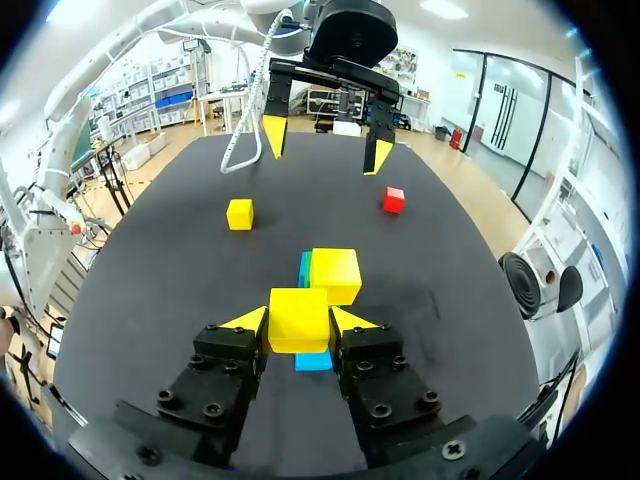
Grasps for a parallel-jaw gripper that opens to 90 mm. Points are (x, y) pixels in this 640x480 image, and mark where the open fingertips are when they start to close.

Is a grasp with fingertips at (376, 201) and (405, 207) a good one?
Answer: Yes

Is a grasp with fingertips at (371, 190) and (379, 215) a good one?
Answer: No

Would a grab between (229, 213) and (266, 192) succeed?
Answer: No

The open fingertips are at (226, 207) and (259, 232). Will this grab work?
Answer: Yes

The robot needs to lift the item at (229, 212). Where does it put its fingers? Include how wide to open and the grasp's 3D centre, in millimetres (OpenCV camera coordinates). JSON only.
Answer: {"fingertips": [[224, 218], [260, 219]], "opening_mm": 52, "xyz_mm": [-88, -19, 283]}

